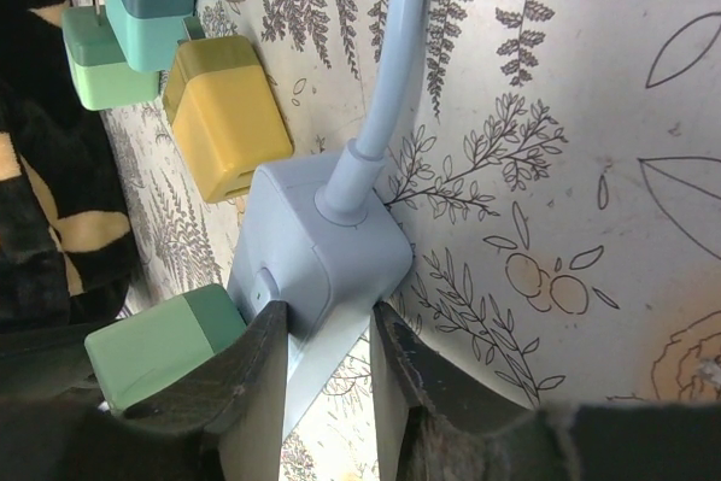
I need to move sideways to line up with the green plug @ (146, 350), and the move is 55 millimeters left.
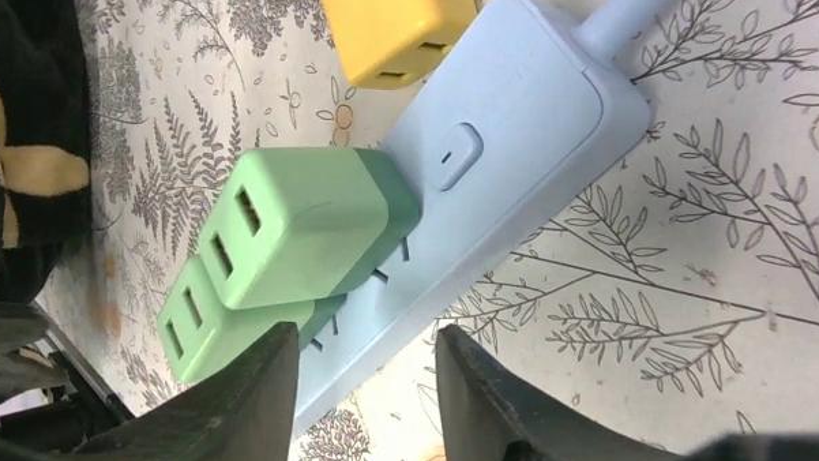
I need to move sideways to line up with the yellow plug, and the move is 9 millimeters right.
